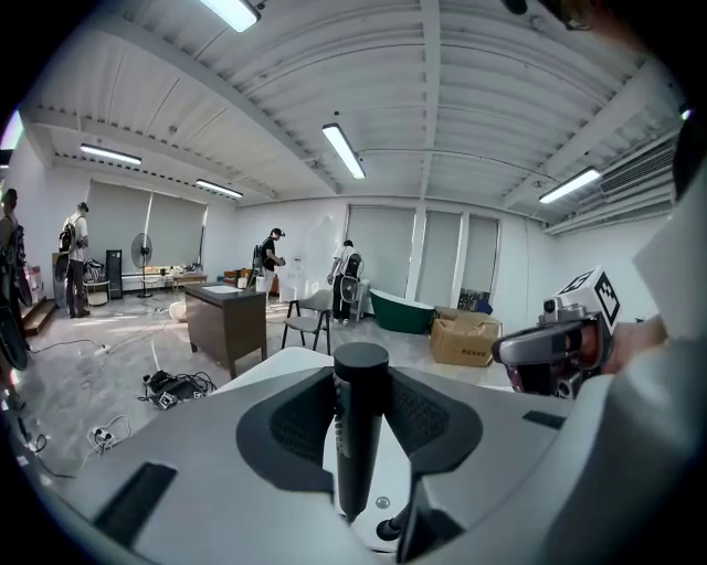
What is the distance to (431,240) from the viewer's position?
3516 mm

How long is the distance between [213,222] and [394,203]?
5.37 meters

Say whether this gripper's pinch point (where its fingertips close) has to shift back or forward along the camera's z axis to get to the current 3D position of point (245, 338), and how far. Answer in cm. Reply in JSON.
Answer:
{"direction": "forward", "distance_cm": 120.2}

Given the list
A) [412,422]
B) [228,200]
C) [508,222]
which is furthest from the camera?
[228,200]

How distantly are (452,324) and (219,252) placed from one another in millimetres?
6437

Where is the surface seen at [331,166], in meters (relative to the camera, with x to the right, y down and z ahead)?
(-0.482, -2.271, 2.762)

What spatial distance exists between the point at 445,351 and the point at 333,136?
3.04 m

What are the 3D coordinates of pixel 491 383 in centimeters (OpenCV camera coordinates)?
(162.2, 119.8, 152.9)

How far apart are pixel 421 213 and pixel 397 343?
2794mm

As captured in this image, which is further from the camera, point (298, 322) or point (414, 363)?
point (414, 363)

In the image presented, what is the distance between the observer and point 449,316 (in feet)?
8.54

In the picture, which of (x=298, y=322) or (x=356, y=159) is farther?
(x=356, y=159)

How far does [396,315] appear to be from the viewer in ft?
9.93

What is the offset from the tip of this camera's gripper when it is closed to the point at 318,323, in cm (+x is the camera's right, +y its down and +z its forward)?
(-39.5, 33.7, 151.8)

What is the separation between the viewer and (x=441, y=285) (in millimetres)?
3513

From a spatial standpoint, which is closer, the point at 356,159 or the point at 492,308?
the point at 356,159

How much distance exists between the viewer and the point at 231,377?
1.15m

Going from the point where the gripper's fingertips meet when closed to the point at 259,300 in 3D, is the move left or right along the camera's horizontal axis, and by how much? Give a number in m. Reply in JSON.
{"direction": "left", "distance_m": 0.936}

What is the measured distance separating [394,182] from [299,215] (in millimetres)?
2582

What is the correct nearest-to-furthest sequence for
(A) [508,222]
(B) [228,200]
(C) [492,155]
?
(C) [492,155]
(A) [508,222]
(B) [228,200]

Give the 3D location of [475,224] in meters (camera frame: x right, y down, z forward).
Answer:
(2.611, -1.345, 3.125)

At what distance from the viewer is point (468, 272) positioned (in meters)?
3.24

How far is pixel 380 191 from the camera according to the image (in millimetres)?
3392

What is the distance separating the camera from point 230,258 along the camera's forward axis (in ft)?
15.62

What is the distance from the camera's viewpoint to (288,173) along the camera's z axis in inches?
121.99

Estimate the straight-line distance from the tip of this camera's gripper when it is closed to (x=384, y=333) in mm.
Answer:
3042

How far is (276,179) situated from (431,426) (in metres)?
4.61
